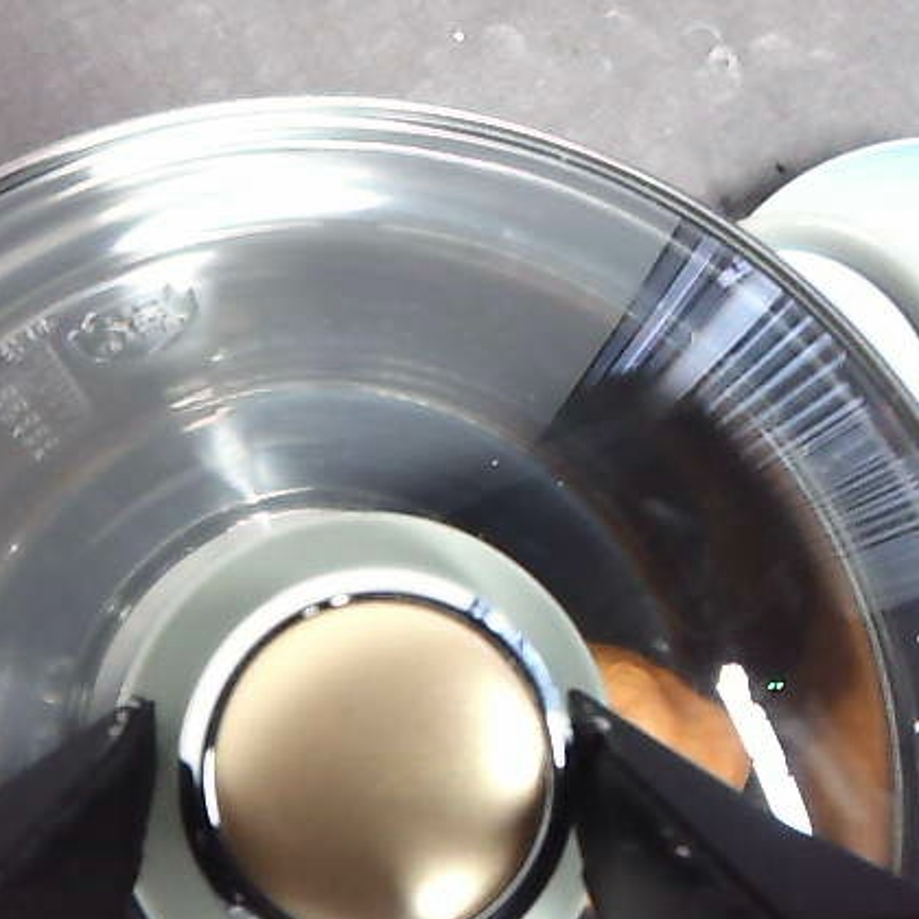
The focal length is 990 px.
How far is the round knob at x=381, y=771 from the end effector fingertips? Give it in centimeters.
1.9
